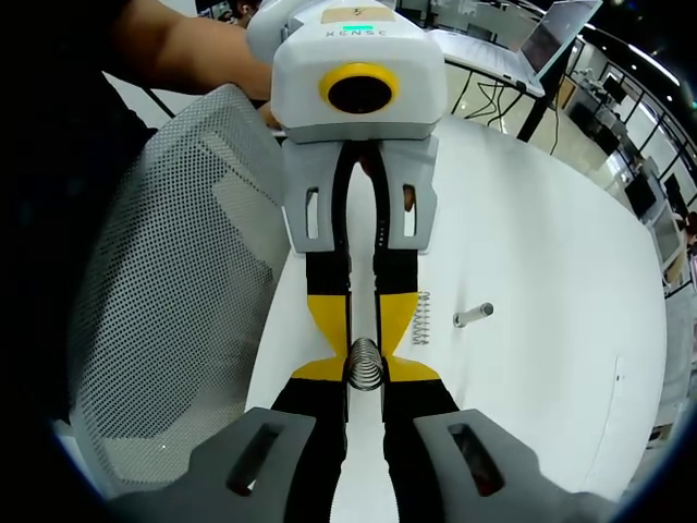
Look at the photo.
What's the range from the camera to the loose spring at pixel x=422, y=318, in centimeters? about 22 cm
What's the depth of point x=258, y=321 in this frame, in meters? about 0.26 m
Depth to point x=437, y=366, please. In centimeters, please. about 20 cm
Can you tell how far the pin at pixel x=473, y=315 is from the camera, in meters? about 0.18 m
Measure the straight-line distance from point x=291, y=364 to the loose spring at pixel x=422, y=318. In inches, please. about 5 in
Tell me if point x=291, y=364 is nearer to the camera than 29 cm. yes
